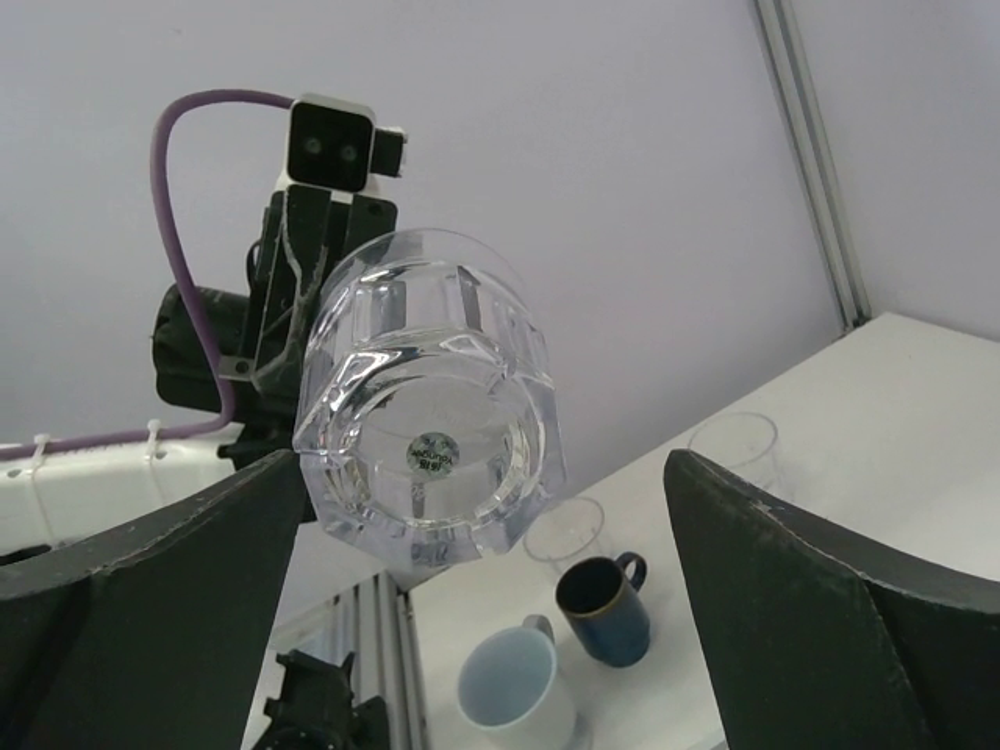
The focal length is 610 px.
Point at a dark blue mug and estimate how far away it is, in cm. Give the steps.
Position in the image: (602, 608)
Edge pixels: (600, 558), (606, 663)
Apparent size = sqrt((606 - 600)**2 + (663 - 558)**2) = 105 px
Real size ~ 8.7 cm
Depth = focal length * real size / apparent size = 610 * 8.7 / 105 = 50.5 cm
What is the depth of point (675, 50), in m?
0.684
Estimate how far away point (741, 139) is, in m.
0.733
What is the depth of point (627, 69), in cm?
68.0
